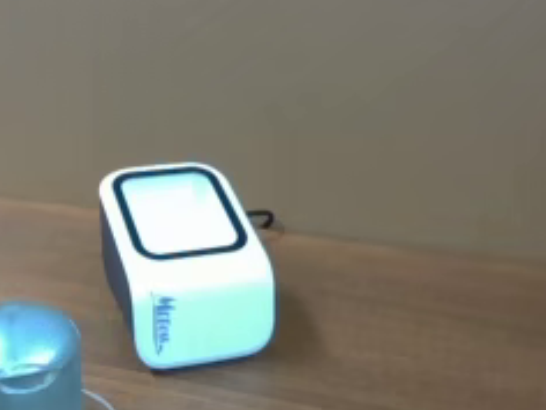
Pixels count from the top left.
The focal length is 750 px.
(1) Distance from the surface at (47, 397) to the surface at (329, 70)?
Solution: 458 millimetres
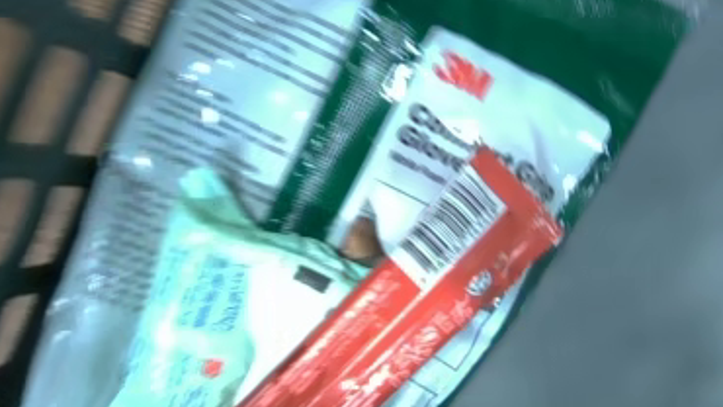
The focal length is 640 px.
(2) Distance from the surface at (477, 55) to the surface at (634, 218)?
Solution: 68 millimetres
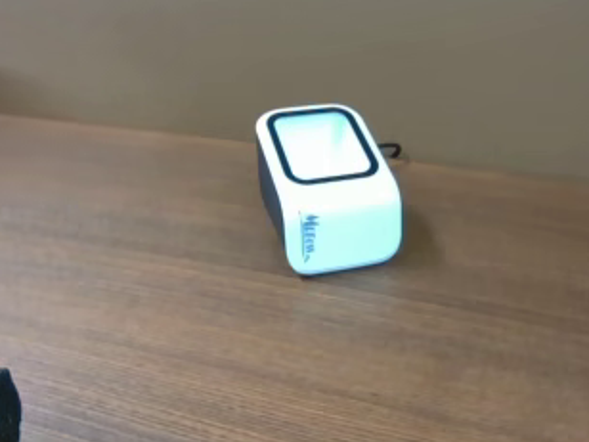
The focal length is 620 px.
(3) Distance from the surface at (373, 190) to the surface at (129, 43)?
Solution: 365 millimetres
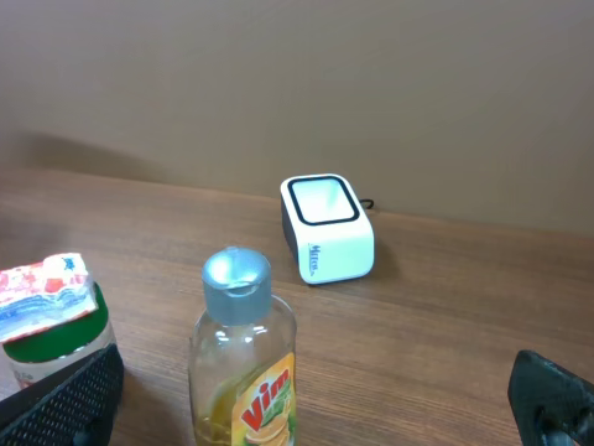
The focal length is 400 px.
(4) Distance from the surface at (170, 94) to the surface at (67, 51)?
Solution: 200 millimetres
